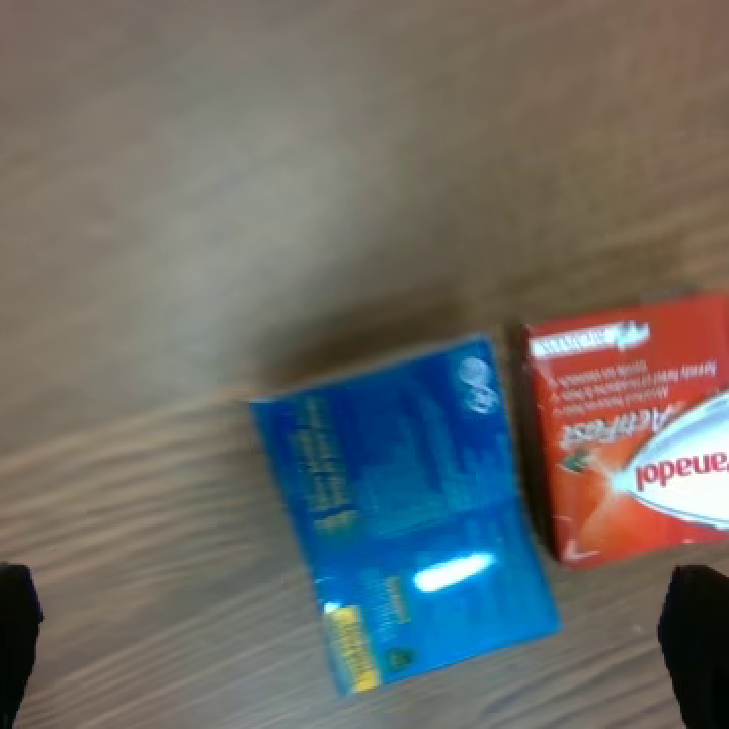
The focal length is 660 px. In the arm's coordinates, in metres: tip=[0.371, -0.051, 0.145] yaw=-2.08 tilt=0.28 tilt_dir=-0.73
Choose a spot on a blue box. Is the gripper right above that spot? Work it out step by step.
Blue box: pixel (389, 438)
Where the gripper would land: (318, 414)
Gap right in the image ~ 0.023 m
Gap up in the image ~ -0.008 m
Image right, in the arm's axes = (cos(yaw), sin(yaw)) = (cos(-2.08), sin(-2.08)) = (-0.487, -0.873)
Image up, in the arm's axes = (-sin(yaw), cos(yaw)) = (0.873, -0.487)
Move = gap right * image right + gap up * image up = 0.023 * (-0.487, -0.873) + (-0.008) * (0.873, -0.487) = (-0.018, -0.016) m
New position = tip + move = (0.371, -0.051) + (-0.018, -0.016) = (0.353, -0.067) m
Length of the move = sqrt((-0.018)**2 + (-0.016)**2) = 0.024 m
Lined up (within 0.02 m)? 0.024 >= 0.02, so no
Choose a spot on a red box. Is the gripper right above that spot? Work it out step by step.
Red box: pixel (632, 365)
Where the gripper would land: (318, 414)
Gap right in the image ~ 0.102 m
Gap up in the image ~ 0.016 m
Image right, in the arm's axes = (cos(yaw), sin(yaw)) = (cos(-2.08), sin(-2.08)) = (-0.487, -0.873)
Image up, in the arm's axes = (-sin(yaw), cos(yaw)) = (0.873, -0.487)
Move = gap right * image right + gap up * image up = 0.102 * (-0.487, -0.873) + 0.016 * (0.873, -0.487) = (-0.036, -0.097) m
New position = tip + move = (0.371, -0.051) + (-0.036, -0.097) = (0.335, -0.148) m
Length of the move = sqrt((-0.036)**2 + (-0.097)**2) = 0.103 m
Lined up (within 0.02 m)? 0.103 >= 0.02, so no
